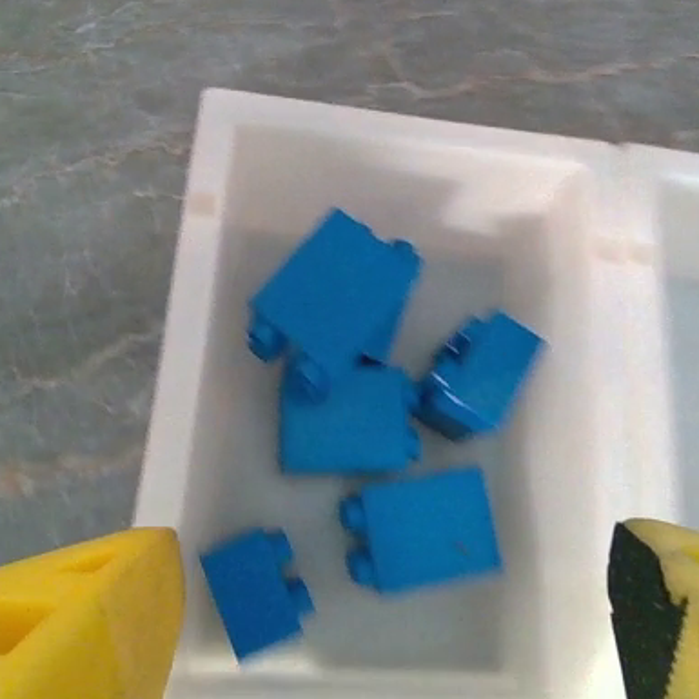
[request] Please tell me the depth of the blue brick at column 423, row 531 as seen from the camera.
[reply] 21.1 cm.
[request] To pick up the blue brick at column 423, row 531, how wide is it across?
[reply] 4.2 cm.
